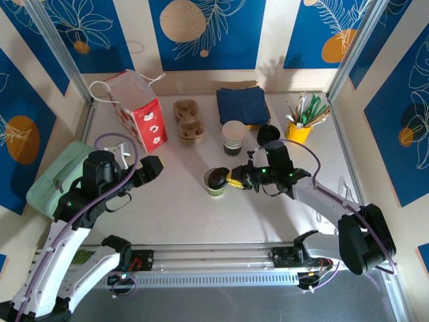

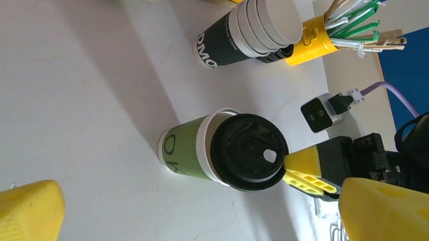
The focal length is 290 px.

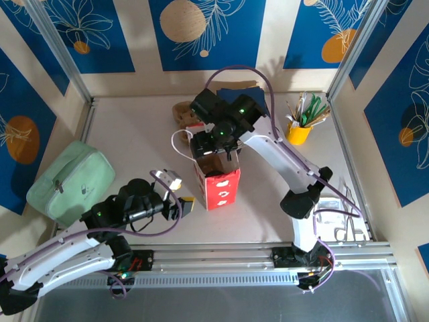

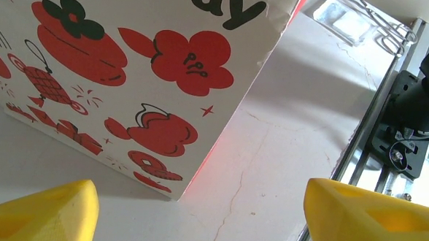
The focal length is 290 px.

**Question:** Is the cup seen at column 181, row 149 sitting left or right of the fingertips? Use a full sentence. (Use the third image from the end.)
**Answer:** The cup seen at column 181, row 149 is positioned to the gripper's left.

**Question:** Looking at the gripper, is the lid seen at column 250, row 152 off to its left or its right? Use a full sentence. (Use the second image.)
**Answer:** The lid seen at column 250, row 152 lies to the gripper's right.

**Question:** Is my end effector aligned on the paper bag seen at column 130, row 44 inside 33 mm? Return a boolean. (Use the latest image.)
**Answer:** false

